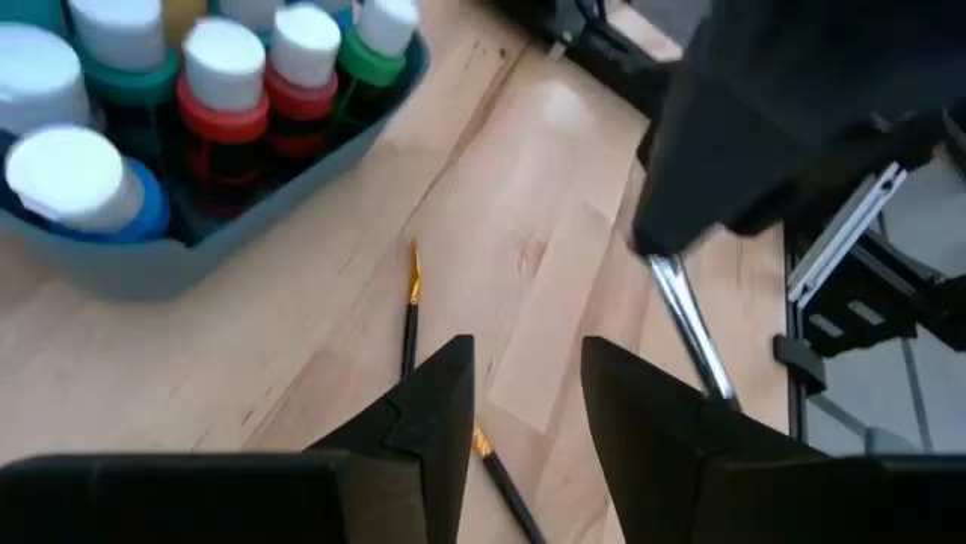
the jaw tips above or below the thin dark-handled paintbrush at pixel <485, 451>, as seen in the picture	above
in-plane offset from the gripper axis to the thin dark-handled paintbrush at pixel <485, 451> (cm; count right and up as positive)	-1.2, -12.0
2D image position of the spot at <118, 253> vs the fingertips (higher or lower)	higher
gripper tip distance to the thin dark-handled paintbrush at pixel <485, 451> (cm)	16.7
